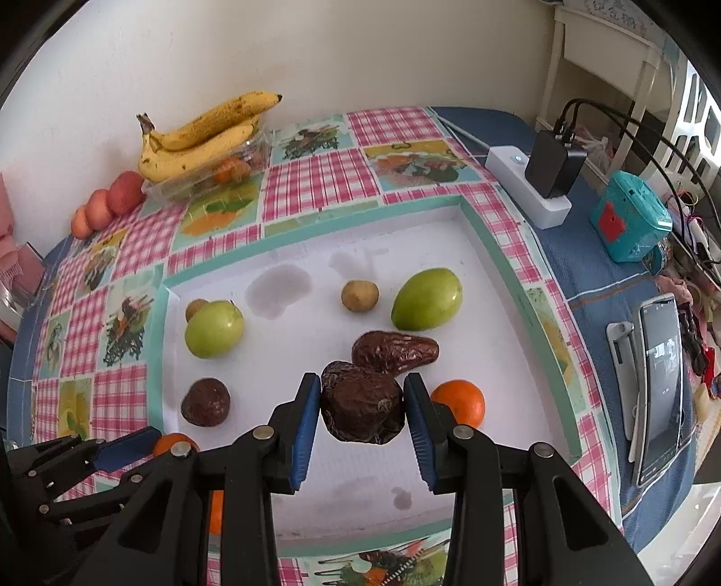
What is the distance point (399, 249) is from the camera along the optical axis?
9.02 inches

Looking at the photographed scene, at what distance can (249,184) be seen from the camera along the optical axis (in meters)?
0.302

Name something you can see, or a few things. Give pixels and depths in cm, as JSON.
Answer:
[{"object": "white tray", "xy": [495, 315], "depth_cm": 19.4}, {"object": "wrinkled dark fruit", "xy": [362, 403], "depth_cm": 10.5}]

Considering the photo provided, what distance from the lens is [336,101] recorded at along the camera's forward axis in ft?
1.165

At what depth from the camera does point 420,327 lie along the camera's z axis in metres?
0.179

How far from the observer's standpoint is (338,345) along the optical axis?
197 mm

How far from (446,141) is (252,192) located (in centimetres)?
26.3

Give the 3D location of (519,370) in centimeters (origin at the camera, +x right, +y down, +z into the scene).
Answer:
(11.7, 4.4, 17.4)

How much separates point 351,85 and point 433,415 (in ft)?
1.527

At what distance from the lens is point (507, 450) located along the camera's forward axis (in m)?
0.071

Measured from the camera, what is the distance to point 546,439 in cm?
14.9

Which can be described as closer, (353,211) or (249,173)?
(353,211)

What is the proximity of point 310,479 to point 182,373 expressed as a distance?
13.9 cm

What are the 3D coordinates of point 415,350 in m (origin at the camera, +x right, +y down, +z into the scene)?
(0.035, 0.025, 0.166)

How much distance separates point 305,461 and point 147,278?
0.301 meters

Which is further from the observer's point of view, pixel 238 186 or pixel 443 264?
pixel 238 186

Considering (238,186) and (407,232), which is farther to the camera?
(238,186)

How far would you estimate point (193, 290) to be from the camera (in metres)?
0.232
